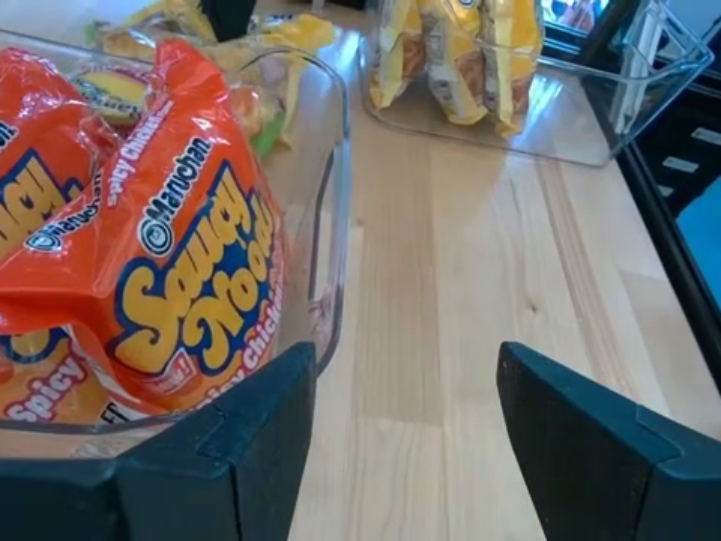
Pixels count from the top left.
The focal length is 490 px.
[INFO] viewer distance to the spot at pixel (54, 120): 18cm
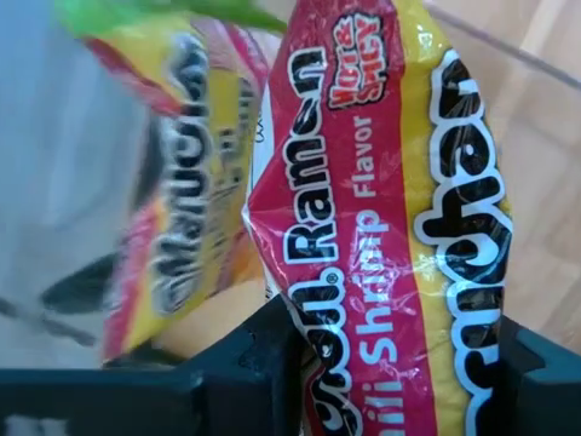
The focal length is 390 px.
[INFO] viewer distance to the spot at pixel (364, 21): 7cm
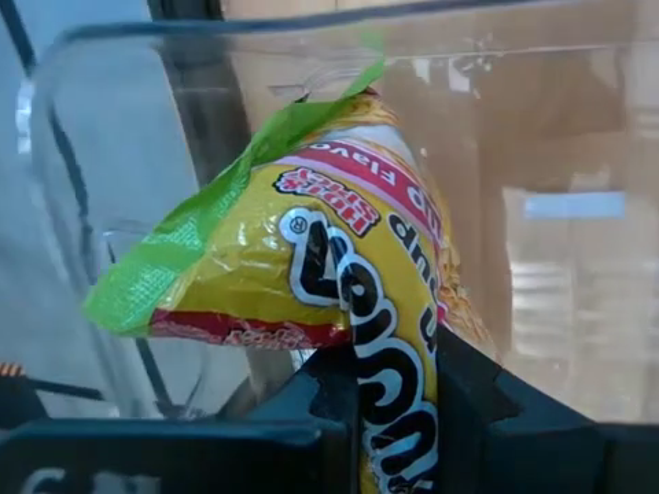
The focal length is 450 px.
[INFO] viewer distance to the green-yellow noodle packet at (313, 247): 8cm
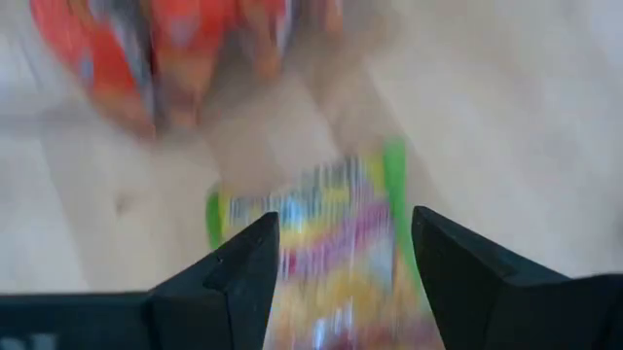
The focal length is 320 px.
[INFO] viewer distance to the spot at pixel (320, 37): 25cm
